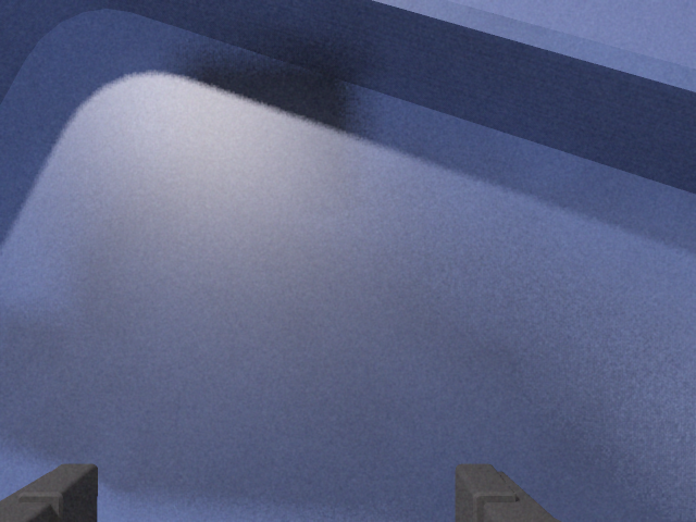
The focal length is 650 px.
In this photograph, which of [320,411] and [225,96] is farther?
[225,96]

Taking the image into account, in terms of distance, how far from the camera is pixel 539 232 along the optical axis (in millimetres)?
161

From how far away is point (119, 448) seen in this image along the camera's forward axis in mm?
167

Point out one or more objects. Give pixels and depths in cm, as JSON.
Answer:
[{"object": "tray", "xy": [343, 261], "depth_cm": 16.8}]

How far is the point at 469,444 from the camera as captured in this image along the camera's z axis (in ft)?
0.50

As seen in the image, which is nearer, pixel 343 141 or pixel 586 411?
pixel 586 411

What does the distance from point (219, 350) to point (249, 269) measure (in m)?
0.02

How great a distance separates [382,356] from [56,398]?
88 millimetres

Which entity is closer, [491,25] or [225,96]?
[491,25]

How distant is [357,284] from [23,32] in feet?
0.42

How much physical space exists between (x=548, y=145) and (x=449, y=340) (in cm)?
5.6

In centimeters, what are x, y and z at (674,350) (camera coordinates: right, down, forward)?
(7.5, 2.1, 14.9)

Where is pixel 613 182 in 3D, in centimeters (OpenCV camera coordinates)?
(6.6, -2.0, 16.1)

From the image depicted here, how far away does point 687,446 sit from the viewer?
14.4cm

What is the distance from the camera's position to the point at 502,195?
16.5 centimetres

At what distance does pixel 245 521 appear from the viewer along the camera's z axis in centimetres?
15.7

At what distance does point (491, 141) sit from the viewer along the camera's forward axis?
0.553 ft

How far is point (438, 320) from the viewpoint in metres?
0.16
